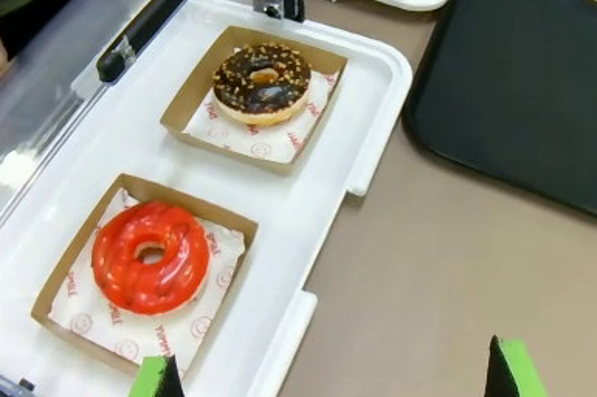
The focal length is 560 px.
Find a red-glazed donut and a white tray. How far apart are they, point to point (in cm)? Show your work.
Red-glazed donut: at (141, 287), depth: about 39.9 cm
White tray: at (238, 372), depth: about 39.6 cm
Offset across the image: about 9.4 cm
Depth offset = 39.9 - 39.6 = 0.3 cm
Distance = sqrt(offset across the image^2 + depth offset^2) = sqrt(9.4^2 + 0.3^2) = 9.4 cm
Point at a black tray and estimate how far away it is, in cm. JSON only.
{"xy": [527, 96], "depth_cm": 55.6}
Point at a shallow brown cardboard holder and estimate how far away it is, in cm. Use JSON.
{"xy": [141, 189], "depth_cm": 46.0}
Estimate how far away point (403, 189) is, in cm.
49.1
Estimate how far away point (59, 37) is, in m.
0.328
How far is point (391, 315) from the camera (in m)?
0.428
